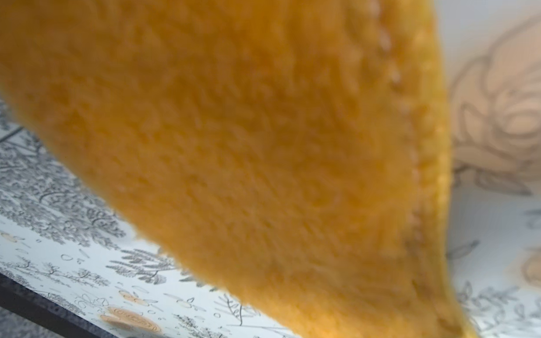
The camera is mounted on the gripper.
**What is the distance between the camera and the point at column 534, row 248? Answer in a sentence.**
Seen from the camera, the point at column 534, row 248 lies at a depth of 5.8 cm.

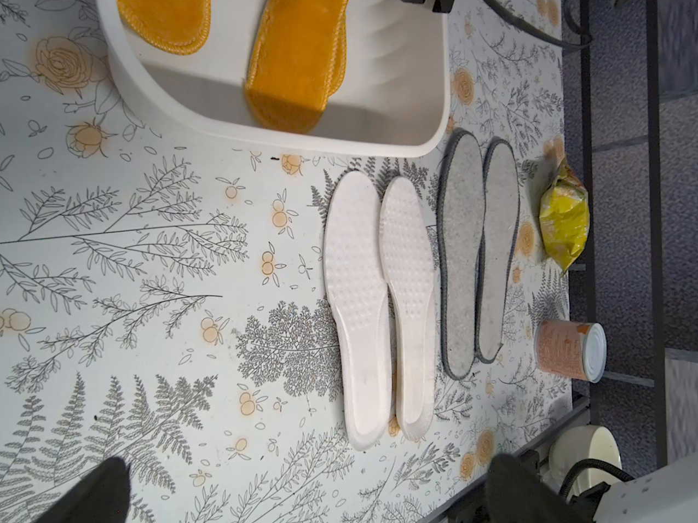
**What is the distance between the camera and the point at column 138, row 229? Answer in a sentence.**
Seen from the camera, the point at column 138, row 229 lies at a depth of 21.1 cm.

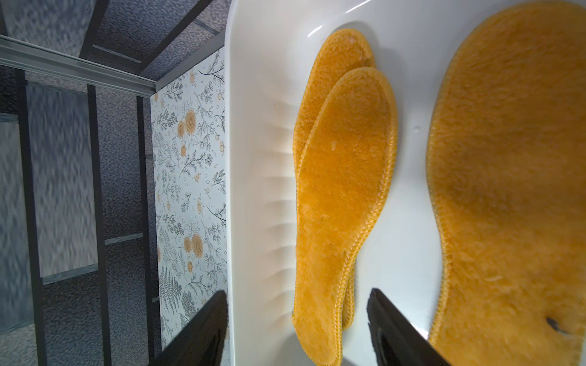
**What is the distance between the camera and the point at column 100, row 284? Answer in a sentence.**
Seen from the camera, the point at column 100, row 284 lies at a depth of 46.0 cm.

